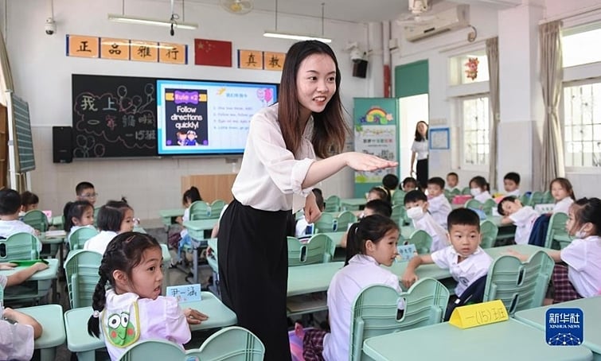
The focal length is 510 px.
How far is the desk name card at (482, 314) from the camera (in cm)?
168.4
